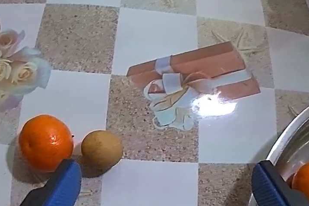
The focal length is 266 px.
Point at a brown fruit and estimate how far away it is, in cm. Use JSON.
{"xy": [101, 150], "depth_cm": 15.7}
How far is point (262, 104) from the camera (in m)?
0.206
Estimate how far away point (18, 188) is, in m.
0.159
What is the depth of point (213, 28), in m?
0.224
